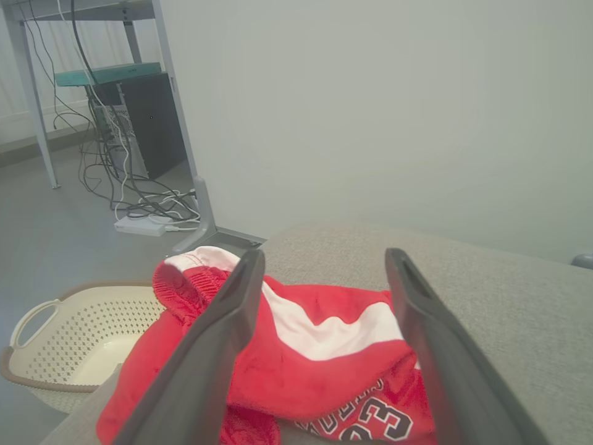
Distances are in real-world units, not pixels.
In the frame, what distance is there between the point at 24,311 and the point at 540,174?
1264 millimetres

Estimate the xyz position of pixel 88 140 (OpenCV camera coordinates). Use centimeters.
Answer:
(-149.1, -58.8, 234.0)

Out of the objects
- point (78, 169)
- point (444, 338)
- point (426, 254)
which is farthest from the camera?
point (78, 169)

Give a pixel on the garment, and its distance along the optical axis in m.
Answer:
[317,358], 0.198 m

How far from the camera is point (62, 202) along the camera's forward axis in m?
1.494

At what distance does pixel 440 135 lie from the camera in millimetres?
543

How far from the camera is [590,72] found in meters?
0.394

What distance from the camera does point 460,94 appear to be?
49.9 cm

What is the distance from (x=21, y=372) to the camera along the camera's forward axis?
53.5 cm

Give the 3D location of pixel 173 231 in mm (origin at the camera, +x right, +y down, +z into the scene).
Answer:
(-457, 35, 1187)

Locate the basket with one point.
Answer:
(64, 334)

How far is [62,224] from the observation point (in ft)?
4.263

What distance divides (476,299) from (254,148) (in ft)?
2.121

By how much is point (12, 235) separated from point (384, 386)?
1.586 meters

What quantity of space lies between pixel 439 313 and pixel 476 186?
57.5 centimetres

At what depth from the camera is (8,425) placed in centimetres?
57.0

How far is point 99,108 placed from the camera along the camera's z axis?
4.831ft

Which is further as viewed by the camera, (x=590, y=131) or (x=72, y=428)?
(x=590, y=131)

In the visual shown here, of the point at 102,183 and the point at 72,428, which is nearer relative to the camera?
the point at 72,428
